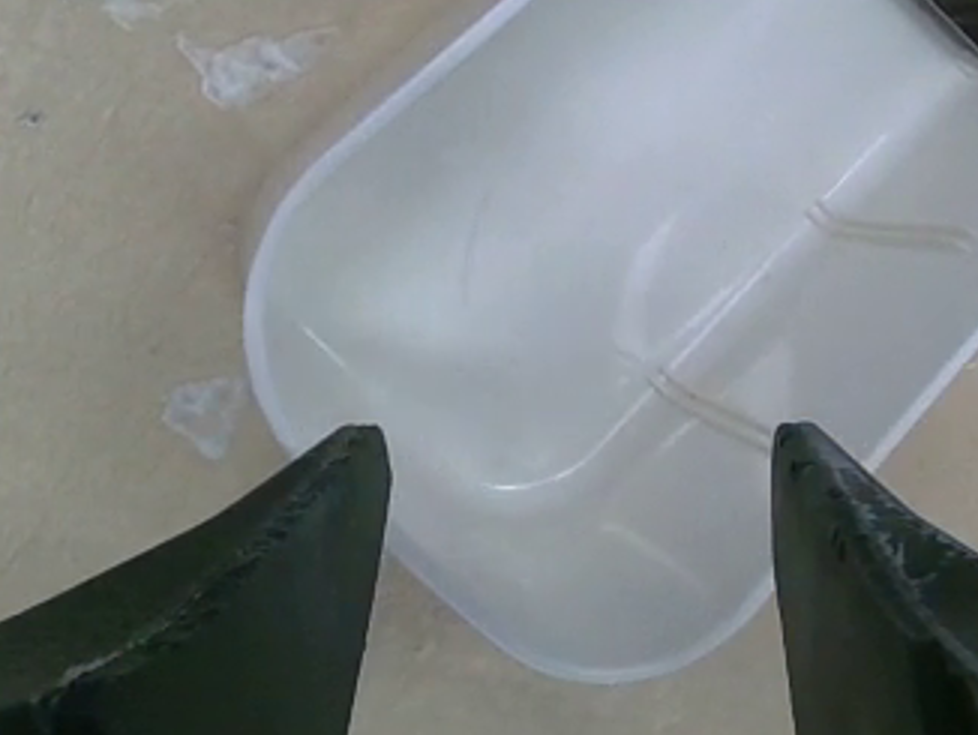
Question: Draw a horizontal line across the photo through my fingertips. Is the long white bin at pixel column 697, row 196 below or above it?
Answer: Above

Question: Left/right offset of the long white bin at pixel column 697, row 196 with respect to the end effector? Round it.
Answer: Right 2 centimeters

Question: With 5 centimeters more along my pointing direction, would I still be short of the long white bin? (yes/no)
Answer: Yes

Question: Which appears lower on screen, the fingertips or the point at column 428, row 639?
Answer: The point at column 428, row 639

